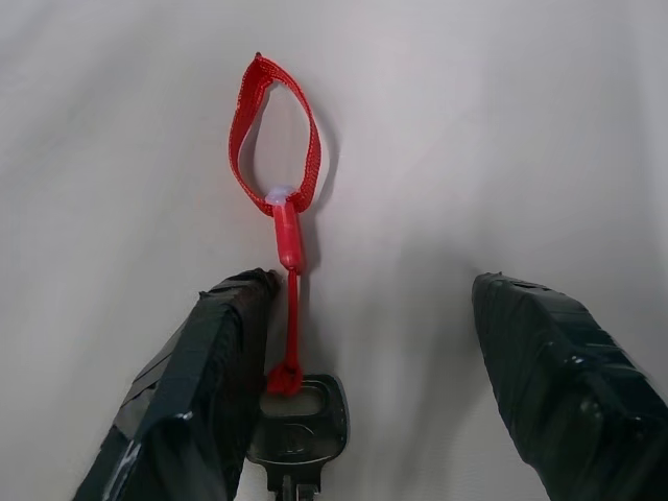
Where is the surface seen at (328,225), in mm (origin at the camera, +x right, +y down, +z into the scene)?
(0, -6, 110)

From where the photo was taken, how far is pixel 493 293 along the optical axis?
0.089 meters

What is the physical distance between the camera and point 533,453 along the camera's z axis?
69 millimetres

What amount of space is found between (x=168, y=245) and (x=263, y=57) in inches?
2.44

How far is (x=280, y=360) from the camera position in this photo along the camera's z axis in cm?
9.7

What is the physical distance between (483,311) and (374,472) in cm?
4.3

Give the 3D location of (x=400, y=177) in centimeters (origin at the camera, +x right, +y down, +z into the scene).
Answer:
(2.0, -2.0, 11.6)

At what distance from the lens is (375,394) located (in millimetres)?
95

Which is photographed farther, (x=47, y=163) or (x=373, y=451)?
(x=47, y=163)

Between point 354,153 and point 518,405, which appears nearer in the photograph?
point 518,405

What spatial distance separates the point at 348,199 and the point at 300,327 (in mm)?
37

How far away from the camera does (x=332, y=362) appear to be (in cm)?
9.7

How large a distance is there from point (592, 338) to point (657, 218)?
71 mm

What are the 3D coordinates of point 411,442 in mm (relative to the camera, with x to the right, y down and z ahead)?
(19, 43, 92)

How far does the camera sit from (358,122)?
0.403 ft

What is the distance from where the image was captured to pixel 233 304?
0.079 meters

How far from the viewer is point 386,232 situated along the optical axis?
110 mm

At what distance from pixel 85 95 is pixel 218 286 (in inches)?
3.32

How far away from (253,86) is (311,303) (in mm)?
68

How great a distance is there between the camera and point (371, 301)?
10.3 cm
